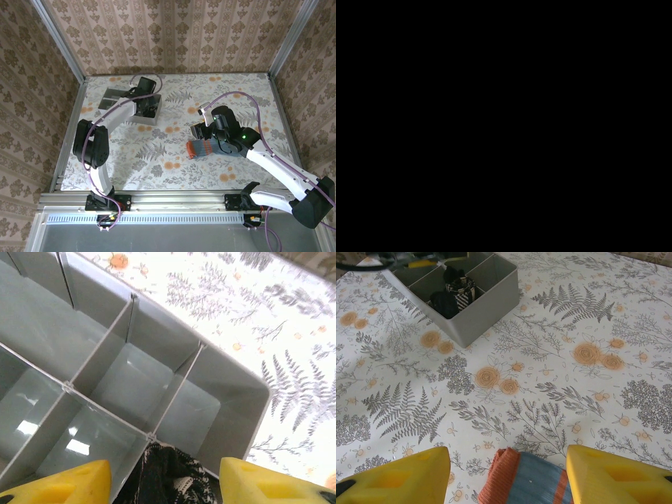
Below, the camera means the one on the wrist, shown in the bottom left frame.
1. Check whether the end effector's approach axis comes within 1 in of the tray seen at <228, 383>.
No.
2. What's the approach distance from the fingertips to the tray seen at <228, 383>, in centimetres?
10.3
